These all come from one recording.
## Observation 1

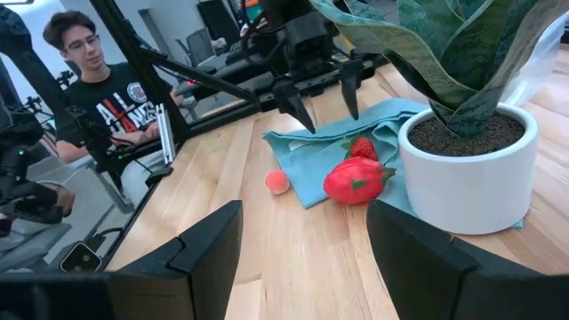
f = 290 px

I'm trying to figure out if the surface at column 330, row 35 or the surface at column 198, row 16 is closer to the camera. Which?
The surface at column 330, row 35.
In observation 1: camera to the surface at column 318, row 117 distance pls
About 0.563 meters.
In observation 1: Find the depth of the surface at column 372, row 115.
About 0.423 meters.
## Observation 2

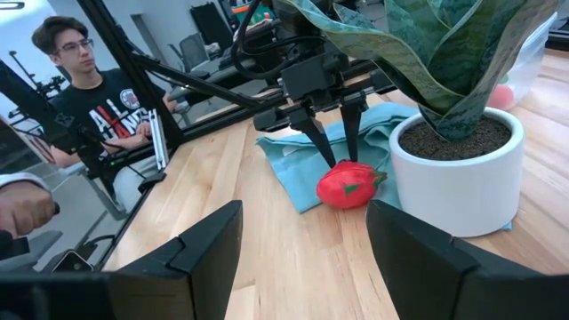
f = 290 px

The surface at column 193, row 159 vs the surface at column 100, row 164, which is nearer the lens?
The surface at column 193, row 159.
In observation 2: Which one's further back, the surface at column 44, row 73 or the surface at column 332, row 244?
The surface at column 44, row 73.
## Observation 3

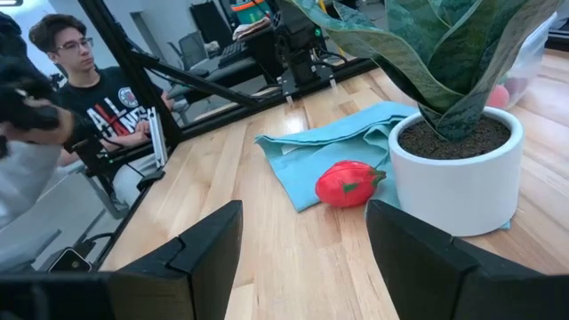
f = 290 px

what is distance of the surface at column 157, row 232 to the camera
About 0.433 meters.
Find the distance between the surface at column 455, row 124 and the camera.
About 0.213 meters.
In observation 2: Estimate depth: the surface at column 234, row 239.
About 0.089 meters.
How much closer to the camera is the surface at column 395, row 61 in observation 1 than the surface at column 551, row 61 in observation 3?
0.206 meters.
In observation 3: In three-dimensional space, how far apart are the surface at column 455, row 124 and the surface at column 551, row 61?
About 0.335 meters.
